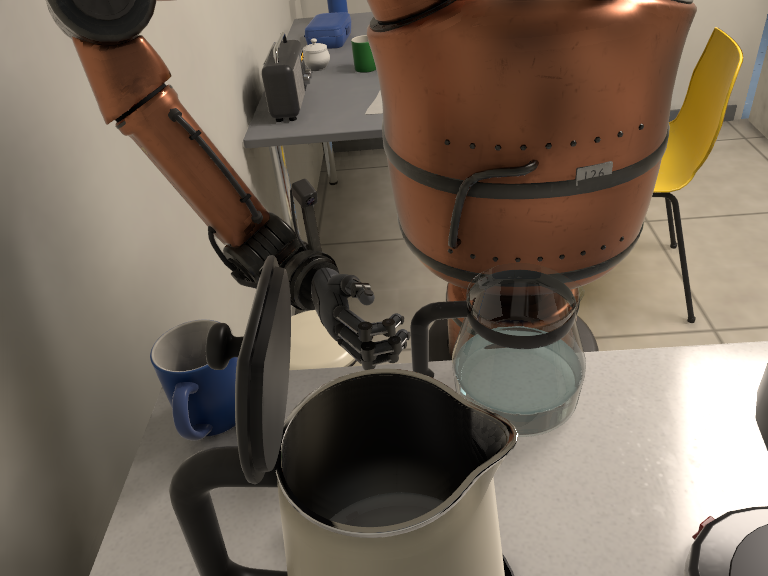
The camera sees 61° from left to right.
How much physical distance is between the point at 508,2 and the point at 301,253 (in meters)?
0.344

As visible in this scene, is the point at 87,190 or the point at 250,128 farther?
the point at 250,128

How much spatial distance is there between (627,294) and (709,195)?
800 mm

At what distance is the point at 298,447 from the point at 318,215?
2.457m

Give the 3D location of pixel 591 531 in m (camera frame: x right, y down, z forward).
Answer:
(0.175, 0.205, 0.547)

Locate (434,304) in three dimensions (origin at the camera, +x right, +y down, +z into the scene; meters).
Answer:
(0.047, 0.015, 0.608)

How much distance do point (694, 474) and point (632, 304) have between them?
1.687 m

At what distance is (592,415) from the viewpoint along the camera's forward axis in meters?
0.647

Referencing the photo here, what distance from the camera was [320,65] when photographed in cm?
210.4

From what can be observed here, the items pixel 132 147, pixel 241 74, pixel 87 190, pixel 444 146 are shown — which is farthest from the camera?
pixel 241 74

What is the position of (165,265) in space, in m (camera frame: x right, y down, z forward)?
(-0.388, -0.040, 1.154)

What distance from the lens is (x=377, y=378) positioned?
42.4cm

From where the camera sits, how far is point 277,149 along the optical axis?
5.887ft

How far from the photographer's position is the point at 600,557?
20.80 inches

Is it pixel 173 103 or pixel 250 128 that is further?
pixel 250 128

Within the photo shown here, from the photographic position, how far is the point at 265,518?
0.585 metres

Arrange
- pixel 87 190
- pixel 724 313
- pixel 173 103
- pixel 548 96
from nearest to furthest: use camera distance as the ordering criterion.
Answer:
1. pixel 173 103
2. pixel 548 96
3. pixel 87 190
4. pixel 724 313

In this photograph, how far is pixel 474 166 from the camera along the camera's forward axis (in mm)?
744

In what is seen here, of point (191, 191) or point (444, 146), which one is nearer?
point (191, 191)

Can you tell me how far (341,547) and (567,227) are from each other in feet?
1.785

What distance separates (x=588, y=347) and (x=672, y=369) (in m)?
0.436

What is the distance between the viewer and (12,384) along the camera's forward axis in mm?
706

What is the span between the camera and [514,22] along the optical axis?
66.9 cm
